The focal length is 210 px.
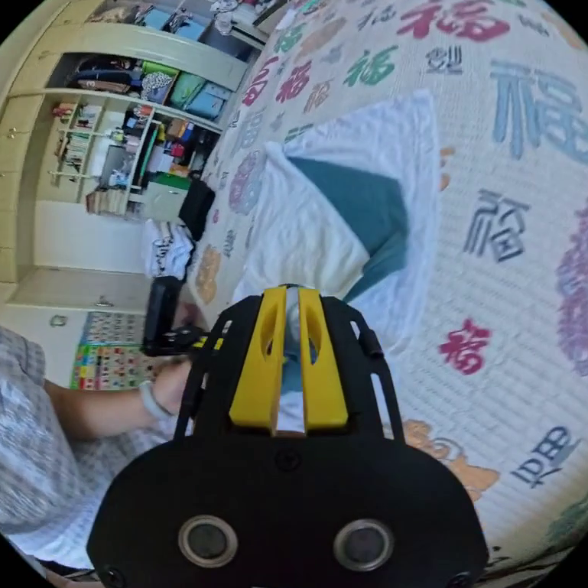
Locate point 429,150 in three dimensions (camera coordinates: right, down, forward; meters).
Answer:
(0.136, -0.144, 0.163)

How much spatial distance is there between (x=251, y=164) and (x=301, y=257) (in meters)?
0.301

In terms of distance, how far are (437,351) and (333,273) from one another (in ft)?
0.463

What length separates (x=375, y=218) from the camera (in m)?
0.212

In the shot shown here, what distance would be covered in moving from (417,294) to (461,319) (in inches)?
1.81

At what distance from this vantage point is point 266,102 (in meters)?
0.425

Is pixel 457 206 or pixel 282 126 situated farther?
pixel 282 126

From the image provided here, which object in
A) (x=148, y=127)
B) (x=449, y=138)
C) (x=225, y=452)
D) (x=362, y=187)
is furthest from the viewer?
(x=148, y=127)

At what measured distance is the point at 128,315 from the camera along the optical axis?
1.738 m

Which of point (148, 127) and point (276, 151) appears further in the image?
point (148, 127)

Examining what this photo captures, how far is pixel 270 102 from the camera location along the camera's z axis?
411mm

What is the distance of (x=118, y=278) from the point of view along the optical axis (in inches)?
82.97

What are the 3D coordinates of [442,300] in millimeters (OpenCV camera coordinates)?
(128, 5, 161)

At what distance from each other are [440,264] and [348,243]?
0.105m

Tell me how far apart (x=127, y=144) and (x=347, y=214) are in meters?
2.365

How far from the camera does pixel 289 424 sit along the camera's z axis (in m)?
0.290

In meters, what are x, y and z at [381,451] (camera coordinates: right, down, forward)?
(0.023, 0.041, 0.045)

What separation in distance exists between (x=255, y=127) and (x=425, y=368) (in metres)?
0.604

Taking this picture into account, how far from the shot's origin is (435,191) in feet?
0.536

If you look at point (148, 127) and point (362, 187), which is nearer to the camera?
point (362, 187)

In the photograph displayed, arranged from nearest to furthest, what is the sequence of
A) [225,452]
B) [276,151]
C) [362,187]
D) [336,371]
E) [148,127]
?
[225,452], [336,371], [362,187], [276,151], [148,127]

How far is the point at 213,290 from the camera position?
1.751ft

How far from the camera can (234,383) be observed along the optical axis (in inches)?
2.69
